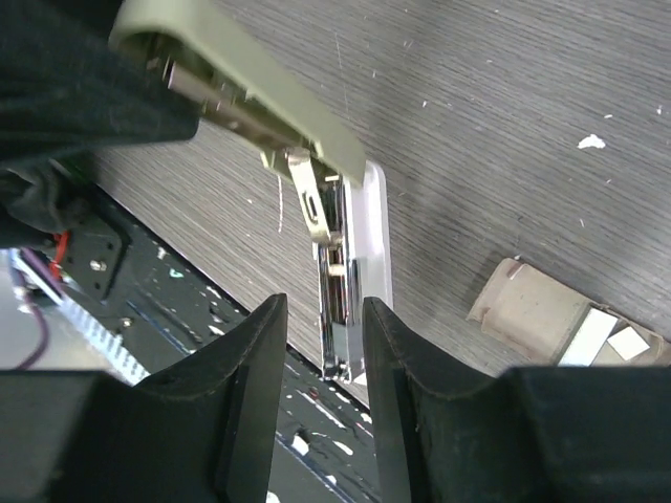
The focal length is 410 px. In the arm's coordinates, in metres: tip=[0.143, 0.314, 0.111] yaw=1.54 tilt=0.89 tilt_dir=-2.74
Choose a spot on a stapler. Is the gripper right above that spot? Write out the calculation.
Stapler: at (185, 41)
Where the gripper would land: (363, 290)
Offset right in the image: about -0.010 m
Offset up in the image: about 0.075 m
Image right, in the arm's axes = (cos(yaw), sin(yaw)) = (cos(1.54), sin(1.54)) = (0.031, 1.000)
Image up, in the arm's axes = (-sin(yaw), cos(yaw)) = (-1.000, 0.031)
Move = offset right * image right + offset up * image up = -0.010 * (0.031, 1.000) + 0.075 * (-1.000, 0.031) = (-0.075, -0.008) m
Target = tip + move = (0.143, 0.314) + (-0.075, -0.008) = (0.068, 0.306) m
Distance to move = sqrt((-0.075)^2 + (-0.008)^2) = 0.075 m
Lined up (within 0.02 m)? 0.075 >= 0.02, so no
